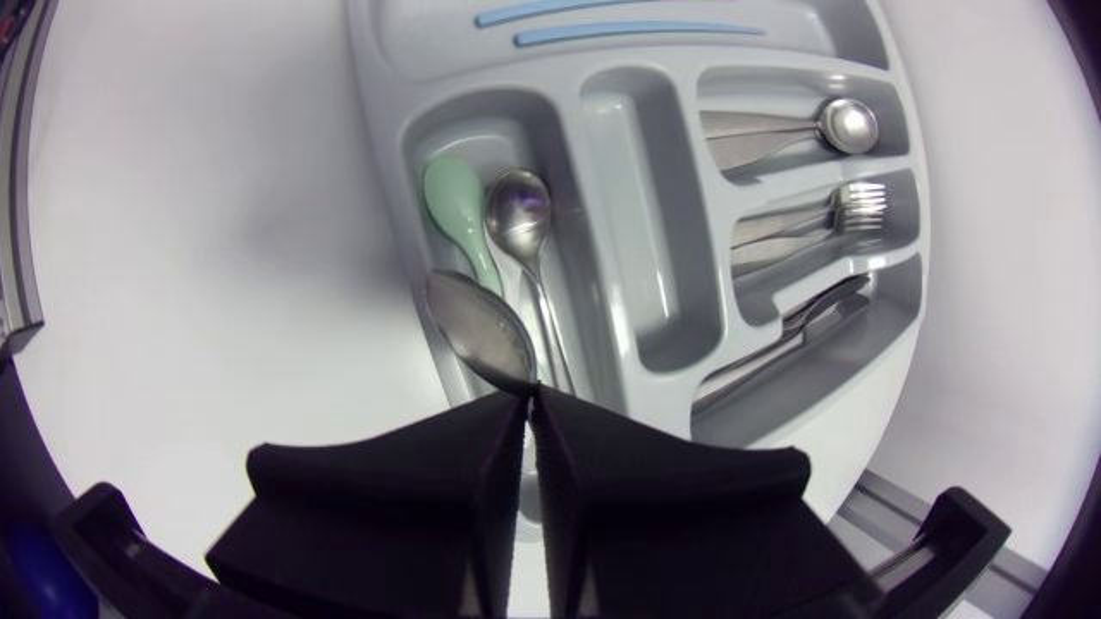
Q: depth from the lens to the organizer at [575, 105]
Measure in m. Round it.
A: about 0.13 meters
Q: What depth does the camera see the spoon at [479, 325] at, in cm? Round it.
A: about 9 centimeters
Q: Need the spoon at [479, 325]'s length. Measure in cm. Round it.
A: about 4 centimeters
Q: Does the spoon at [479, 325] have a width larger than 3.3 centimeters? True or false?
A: false
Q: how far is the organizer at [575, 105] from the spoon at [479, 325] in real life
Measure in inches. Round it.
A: about 3 inches
